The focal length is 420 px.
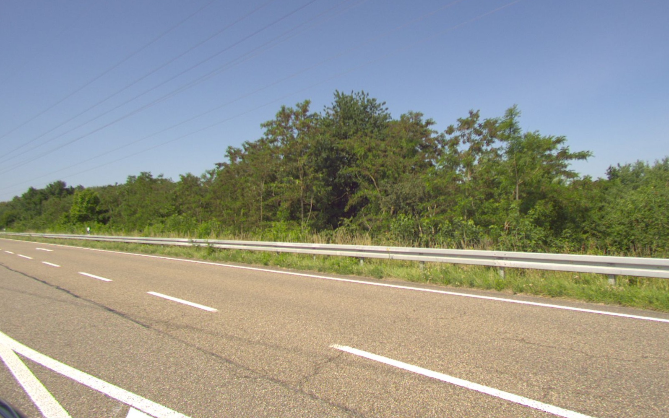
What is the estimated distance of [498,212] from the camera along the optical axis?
17137 millimetres

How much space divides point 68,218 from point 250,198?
126 feet

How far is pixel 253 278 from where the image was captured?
1120cm

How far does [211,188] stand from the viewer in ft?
121

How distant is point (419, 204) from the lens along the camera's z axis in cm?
1989

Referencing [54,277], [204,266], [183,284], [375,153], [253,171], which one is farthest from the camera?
[253,171]

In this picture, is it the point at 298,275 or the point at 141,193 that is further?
the point at 141,193

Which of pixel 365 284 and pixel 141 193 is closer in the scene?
pixel 365 284

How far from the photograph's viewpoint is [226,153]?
34.6 m

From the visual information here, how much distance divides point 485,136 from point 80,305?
1419 centimetres

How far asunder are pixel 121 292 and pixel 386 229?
1850 centimetres

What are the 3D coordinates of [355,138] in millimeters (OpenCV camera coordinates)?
(1430, -4465, 27364)

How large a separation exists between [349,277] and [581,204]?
10.7 meters

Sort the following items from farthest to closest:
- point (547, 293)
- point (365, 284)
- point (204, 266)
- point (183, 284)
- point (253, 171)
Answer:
point (253, 171) > point (204, 266) > point (183, 284) > point (365, 284) > point (547, 293)

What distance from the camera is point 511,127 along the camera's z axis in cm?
1481

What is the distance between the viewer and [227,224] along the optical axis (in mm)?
36192

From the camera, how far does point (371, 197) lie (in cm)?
2770

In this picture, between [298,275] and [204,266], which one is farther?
[204,266]

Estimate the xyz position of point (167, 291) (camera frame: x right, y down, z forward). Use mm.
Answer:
(-3735, 1796, 9549)

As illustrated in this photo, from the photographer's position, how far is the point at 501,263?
8.35 meters

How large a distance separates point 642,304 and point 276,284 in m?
7.19

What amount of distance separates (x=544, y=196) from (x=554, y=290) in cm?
980

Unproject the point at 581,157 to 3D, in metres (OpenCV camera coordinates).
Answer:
(9.93, -2.03, 16.36)
